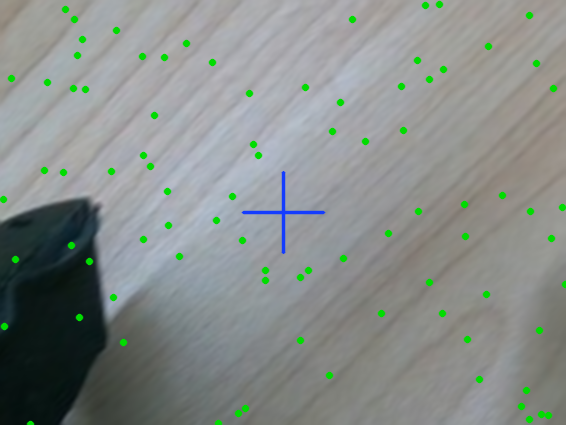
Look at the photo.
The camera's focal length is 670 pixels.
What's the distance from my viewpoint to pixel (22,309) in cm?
7.2 centimetres.
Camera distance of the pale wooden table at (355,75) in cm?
12.4 centimetres.
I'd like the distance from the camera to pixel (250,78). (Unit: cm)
12.4 centimetres.
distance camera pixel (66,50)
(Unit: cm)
12.9 centimetres.
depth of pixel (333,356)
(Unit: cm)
10.0 centimetres.
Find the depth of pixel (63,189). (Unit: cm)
11.5 centimetres.
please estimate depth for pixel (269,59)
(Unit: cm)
12.6 centimetres.
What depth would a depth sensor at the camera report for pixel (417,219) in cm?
11.0 centimetres.
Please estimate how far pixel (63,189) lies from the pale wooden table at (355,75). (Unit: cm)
5.5 centimetres.
